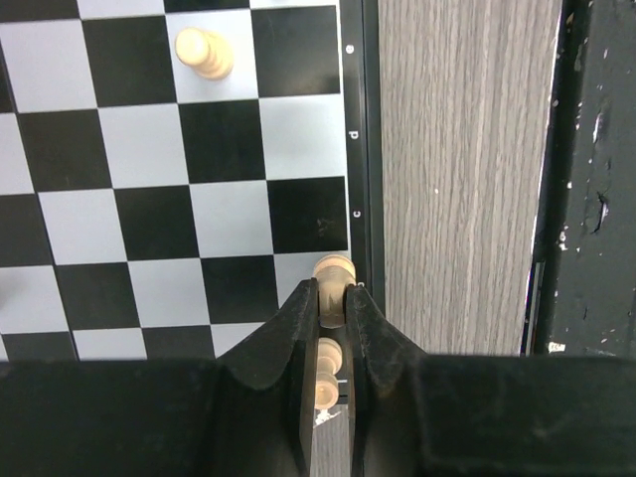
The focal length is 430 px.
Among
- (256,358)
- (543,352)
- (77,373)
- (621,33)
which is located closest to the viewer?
(77,373)

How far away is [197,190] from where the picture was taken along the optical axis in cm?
17.8

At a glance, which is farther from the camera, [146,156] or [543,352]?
[543,352]

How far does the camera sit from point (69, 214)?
0.18 m

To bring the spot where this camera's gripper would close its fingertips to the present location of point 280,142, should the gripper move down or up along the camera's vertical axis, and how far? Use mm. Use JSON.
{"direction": "up", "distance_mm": 57}

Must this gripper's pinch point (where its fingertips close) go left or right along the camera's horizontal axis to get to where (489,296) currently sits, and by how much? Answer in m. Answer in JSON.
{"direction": "right", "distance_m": 0.079}

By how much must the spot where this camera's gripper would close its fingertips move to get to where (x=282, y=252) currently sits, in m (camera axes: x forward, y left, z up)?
(0.034, 0.019, 0.013)

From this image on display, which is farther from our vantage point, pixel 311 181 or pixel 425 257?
pixel 425 257

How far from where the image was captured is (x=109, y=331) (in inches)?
7.78

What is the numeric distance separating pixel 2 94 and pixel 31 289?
0.08m

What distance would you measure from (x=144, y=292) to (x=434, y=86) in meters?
0.15

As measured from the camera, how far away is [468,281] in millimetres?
201

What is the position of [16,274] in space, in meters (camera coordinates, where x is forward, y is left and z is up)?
(0.192, 0.131, -0.016)

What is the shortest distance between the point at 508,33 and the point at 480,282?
0.359 feet

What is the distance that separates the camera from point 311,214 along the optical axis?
0.586 ft

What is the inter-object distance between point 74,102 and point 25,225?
0.06 metres

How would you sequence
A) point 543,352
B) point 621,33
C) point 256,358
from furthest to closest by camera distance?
point 543,352 → point 621,33 → point 256,358

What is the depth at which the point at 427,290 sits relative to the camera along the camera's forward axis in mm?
203

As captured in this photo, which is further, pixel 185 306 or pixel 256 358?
pixel 185 306

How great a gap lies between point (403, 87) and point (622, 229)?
0.12 m

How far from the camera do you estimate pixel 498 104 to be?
0.18 metres

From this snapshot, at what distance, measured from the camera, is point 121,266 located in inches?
7.43

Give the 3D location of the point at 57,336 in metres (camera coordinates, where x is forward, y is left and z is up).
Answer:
(0.200, 0.119, -0.045)

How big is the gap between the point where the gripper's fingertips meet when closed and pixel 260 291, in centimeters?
4.9

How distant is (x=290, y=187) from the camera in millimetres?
176

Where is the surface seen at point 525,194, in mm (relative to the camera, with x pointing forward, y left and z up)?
(189, -94, 20)

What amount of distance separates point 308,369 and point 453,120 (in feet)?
0.42
